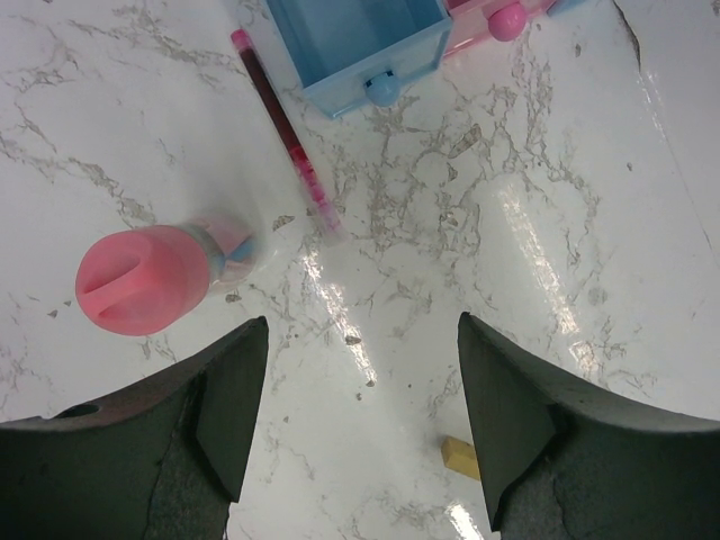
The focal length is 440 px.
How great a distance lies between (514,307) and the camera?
0.294 m

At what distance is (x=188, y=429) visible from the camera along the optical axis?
0.279 ft

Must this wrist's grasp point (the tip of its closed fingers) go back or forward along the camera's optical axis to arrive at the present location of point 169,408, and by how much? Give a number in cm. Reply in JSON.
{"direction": "back", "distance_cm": 7.2}

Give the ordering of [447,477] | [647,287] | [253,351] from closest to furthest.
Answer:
1. [253,351]
2. [647,287]
3. [447,477]

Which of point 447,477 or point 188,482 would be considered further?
point 447,477

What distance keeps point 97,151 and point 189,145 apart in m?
0.060

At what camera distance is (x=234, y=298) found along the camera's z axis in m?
0.297

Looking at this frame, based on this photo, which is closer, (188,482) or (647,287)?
(188,482)

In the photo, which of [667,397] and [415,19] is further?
[667,397]

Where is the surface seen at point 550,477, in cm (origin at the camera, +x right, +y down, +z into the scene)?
(3.1, 3.5, 7.4)

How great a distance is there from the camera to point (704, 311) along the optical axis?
29.3cm

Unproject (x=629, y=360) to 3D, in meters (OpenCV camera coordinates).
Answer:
(0.180, 0.061, 0.299)

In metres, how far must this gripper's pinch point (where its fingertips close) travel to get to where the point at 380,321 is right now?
0.149

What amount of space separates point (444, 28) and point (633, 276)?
8.04 inches

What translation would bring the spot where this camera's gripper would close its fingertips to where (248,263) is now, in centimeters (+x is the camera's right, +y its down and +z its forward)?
(-7.0, -2.3, 11.9)

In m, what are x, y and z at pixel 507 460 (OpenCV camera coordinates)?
(0.031, 0.042, 0.097)

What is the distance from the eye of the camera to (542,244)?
28.7 centimetres

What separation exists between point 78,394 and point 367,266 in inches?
8.84

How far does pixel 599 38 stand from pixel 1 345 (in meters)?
0.442

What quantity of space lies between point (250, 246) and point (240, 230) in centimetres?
1.3

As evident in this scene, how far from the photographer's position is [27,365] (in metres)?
0.306

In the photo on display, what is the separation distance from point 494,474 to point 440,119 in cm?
22.1

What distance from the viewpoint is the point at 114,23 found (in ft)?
0.878

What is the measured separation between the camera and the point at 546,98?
272 mm

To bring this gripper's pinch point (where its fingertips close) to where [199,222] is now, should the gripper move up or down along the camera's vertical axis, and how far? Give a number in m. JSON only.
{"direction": "up", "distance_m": 0.045}

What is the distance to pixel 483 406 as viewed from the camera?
11.7 centimetres

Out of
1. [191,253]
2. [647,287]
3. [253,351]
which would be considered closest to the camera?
[253,351]
